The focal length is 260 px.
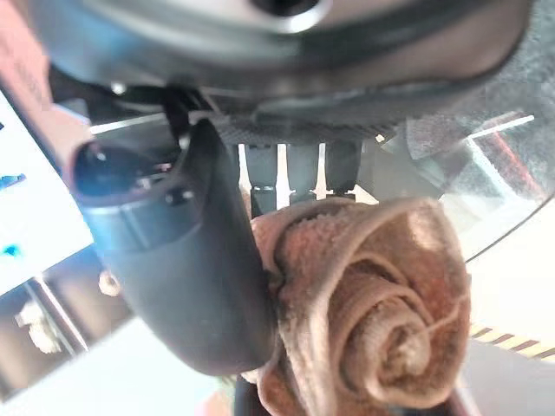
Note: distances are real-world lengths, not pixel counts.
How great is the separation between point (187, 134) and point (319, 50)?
0.04 m

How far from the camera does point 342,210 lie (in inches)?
3.74

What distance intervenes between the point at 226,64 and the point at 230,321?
70 mm

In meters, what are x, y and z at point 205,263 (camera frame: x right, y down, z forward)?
(-0.019, 0.012, 0.068)

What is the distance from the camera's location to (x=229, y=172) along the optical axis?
7.1 cm

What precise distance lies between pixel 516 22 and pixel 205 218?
7.3cm

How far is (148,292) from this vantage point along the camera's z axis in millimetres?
70

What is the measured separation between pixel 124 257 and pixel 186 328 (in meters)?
0.03

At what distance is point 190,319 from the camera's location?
7.7 cm

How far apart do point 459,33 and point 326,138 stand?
0.04 metres

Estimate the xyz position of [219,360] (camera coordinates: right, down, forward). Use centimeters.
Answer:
(-1.9, 4.9, 8.8)

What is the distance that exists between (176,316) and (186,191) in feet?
0.13

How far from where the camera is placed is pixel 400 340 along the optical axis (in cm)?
8.5

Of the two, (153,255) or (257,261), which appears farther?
(257,261)

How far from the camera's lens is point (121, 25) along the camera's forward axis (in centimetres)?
4.4

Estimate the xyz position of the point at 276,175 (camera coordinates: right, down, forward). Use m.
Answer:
(0.000, -0.021, 0.135)

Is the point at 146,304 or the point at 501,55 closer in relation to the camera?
the point at 501,55

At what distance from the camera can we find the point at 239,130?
3.20 inches

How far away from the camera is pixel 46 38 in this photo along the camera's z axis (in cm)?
4.8

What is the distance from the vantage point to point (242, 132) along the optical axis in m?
0.08
